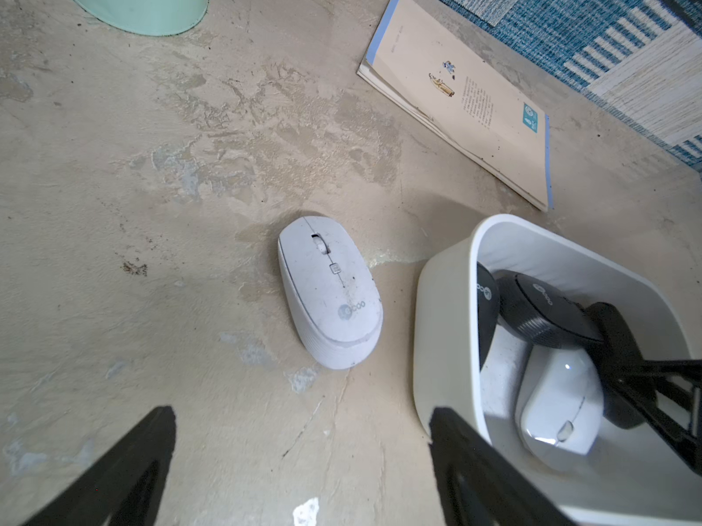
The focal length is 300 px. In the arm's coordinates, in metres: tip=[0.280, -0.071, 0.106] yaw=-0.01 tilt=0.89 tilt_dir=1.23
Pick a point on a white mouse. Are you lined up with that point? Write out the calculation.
White mouse: pixel (330, 286)
Spot straight below the gripper: (249, 399)
Gap right in the picture: about 0.039 m
Gap up in the picture: about 0.060 m
Picture right, in the arm's axes = (cos(yaw), sin(yaw)) = (cos(-0.01), sin(-0.01)) = (1.000, -0.010)
Picture up, in the arm's axes = (-sin(yaw), cos(yaw)) = (0.010, 1.000)
Move = gap right * picture right + gap up * picture up = 0.039 * (1.000, -0.010) + 0.060 * (0.010, 1.000) = (0.040, 0.060) m
New position = tip + move = (0.280, -0.071) + (0.040, 0.060) = (0.320, -0.011) m
Length of the move = sqrt(0.040^2 + 0.060^2) = 0.072 m
Lined up (within 0.02 m)? 0.072 >= 0.02, so no
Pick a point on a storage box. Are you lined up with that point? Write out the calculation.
Storage box: pixel (632, 483)
Spot straight below the gripper: (249, 399)
Gap right in the picture: about 0.299 m
Gap up in the picture: about -0.063 m
Picture right, in the arm's axes = (cos(yaw), sin(yaw)) = (cos(-0.01), sin(-0.01)) = (1.000, -0.010)
Picture up, in the arm's axes = (-sin(yaw), cos(yaw)) = (0.010, 1.000)
Move = gap right * picture right + gap up * picture up = 0.299 * (1.000, -0.010) + (-0.063) * (0.010, 1.000) = (0.298, -0.066) m
New position = tip + move = (0.280, -0.071) + (0.298, -0.066) = (0.578, -0.137) m
Length of the move = sqrt(0.298^2 + (-0.066)^2) = 0.305 m
Lined up (within 0.02 m)? 0.305 >= 0.02, so no
